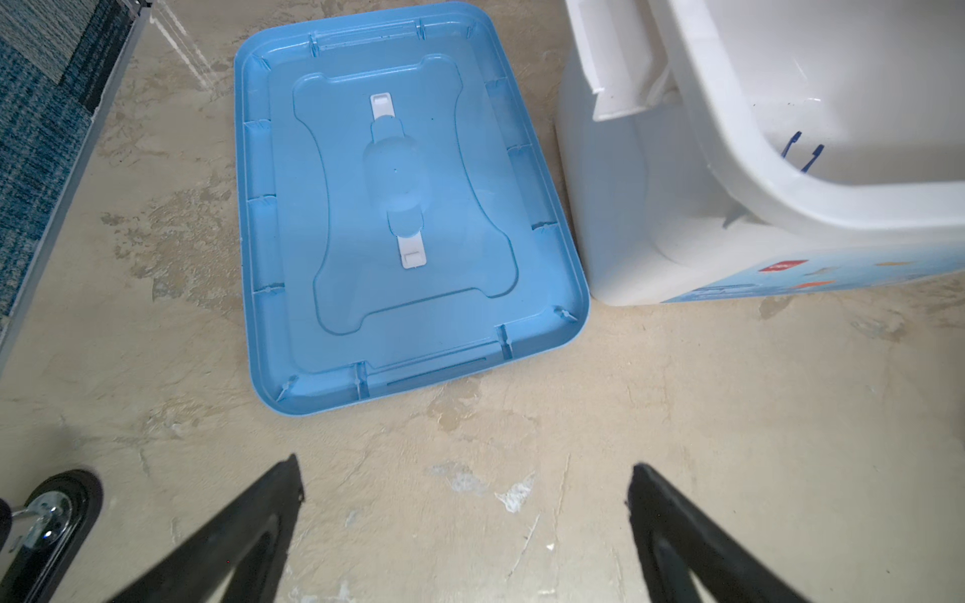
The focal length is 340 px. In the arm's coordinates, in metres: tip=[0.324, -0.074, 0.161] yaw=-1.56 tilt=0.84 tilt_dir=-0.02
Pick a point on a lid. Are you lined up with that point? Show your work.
Lid: pixel (407, 209)
Where the gripper would land if lowered vertically: (451, 454)
Gap right in the picture ≈ -0.037 m
Gap up in the picture ≈ 0.173 m
Picture right, in the arm's axes = (cos(yaw), sin(yaw)) = (cos(-1.56), sin(-1.56)) = (0.011, -1.000)
Picture up, in the arm's axes = (-sin(yaw), cos(yaw)) = (1.000, 0.011)
Move = gap right * picture right + gap up * picture up = -0.037 * (0.011, -1.000) + 0.173 * (1.000, 0.011) = (0.173, 0.039) m
Target = tip + move = (0.324, -0.074) + (0.173, 0.039) = (0.497, -0.035) m
Length of the move = sqrt(0.173^2 + 0.039^2) = 0.177 m
Lined up (within 0.02 m)? 0.177 >= 0.02, so no
